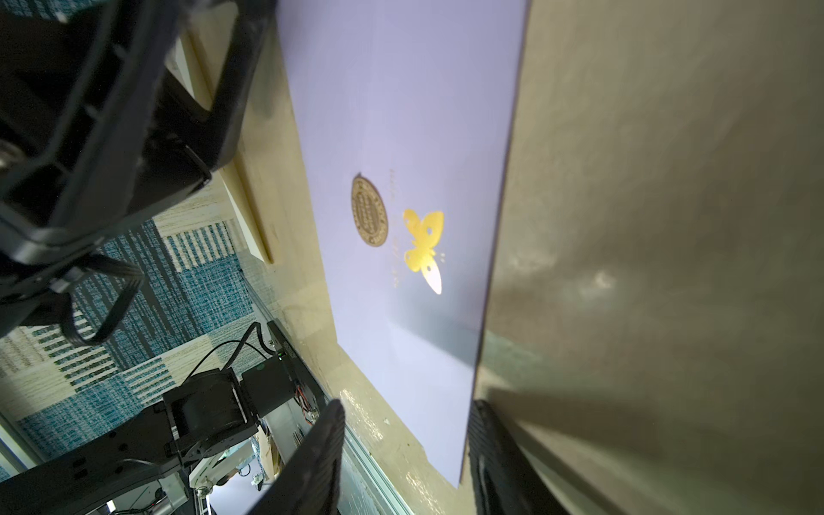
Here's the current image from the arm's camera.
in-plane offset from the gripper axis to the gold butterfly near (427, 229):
right by 0 inches and up by 2 inches
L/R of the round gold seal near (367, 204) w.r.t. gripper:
left
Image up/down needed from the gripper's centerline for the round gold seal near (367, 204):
up
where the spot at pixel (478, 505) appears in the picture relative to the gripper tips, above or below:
below
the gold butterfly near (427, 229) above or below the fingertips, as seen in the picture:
above
